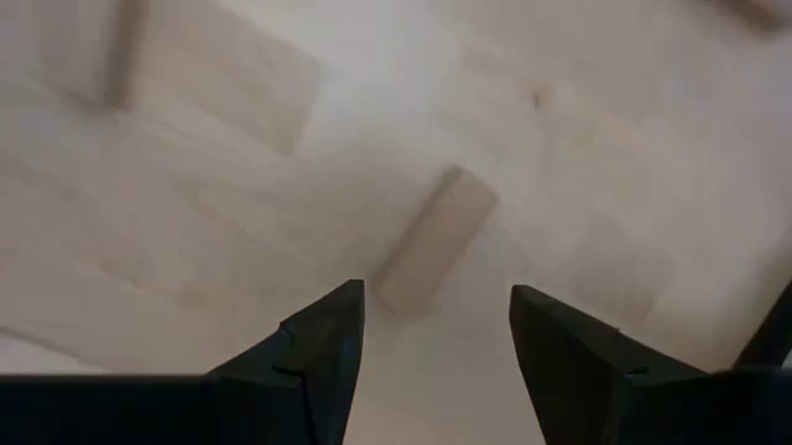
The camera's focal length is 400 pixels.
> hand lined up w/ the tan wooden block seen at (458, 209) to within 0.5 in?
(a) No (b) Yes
(a)
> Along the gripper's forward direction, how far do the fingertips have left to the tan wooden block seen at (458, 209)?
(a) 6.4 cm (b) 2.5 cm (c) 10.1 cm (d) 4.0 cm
(c)
